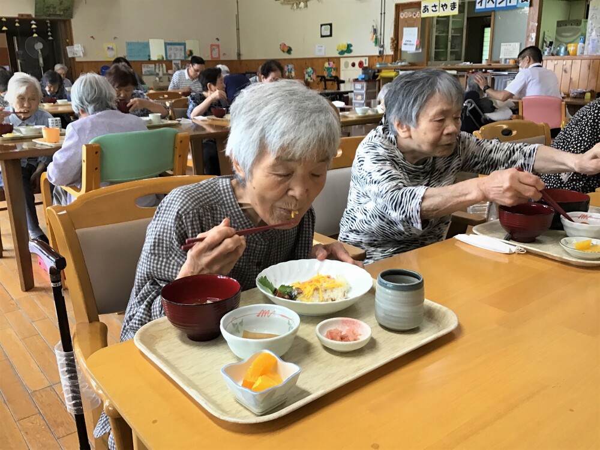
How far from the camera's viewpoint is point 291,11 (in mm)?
9852

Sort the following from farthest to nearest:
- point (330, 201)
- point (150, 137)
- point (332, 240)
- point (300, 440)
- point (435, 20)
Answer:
1. point (435, 20)
2. point (150, 137)
3. point (330, 201)
4. point (332, 240)
5. point (300, 440)

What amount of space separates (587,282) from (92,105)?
2674 mm

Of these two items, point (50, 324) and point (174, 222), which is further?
point (50, 324)

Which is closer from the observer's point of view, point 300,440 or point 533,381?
point 300,440

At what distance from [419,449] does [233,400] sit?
0.27 m

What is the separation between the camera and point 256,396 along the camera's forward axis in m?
0.68

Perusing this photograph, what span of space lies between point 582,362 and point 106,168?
2.27 metres

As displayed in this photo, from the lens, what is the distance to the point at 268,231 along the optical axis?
128cm

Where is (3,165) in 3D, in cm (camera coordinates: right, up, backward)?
(-162, 33, -277)

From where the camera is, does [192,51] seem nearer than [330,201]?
No

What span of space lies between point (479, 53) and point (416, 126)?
26.7ft

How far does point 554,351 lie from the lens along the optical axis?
876mm

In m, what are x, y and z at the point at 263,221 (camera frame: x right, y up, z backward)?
(-0.09, 0.01, -1.23)

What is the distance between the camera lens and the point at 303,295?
3.40 ft

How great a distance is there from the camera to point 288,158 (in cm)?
106

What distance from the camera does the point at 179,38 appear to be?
10.2m

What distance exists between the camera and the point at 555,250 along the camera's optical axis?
1.33 m

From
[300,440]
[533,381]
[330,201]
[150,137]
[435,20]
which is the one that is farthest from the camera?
[435,20]

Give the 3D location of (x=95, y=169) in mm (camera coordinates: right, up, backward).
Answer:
(-993, 270, -2469)

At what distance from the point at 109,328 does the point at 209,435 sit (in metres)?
2.05

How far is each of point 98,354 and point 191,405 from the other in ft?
0.75

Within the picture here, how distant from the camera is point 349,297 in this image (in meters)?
1.01
